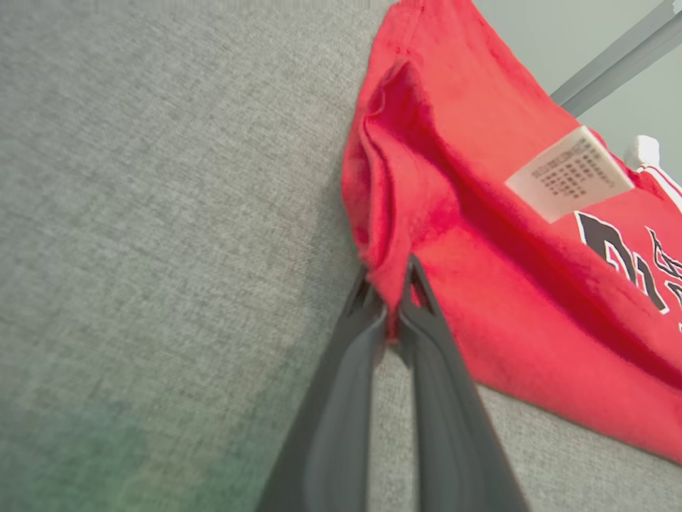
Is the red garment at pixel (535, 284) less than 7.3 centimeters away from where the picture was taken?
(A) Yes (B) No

(B)

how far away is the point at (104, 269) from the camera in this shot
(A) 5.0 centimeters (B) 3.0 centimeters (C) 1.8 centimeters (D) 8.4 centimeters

(D)

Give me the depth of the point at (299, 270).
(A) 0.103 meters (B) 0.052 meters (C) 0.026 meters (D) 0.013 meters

(A)

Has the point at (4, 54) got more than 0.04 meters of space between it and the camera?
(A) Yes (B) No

(A)

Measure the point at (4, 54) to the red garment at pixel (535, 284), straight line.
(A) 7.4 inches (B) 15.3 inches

(A)

